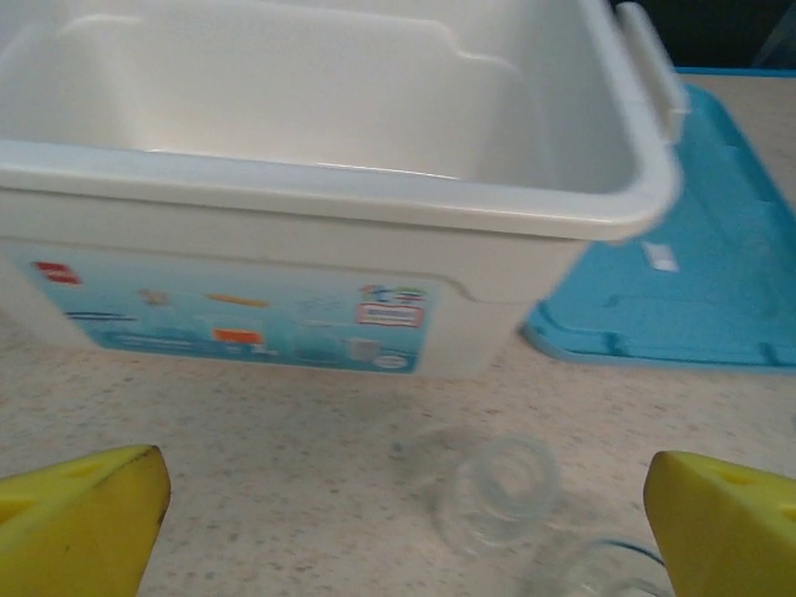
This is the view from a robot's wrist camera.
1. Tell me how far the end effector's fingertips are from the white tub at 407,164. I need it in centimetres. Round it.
32
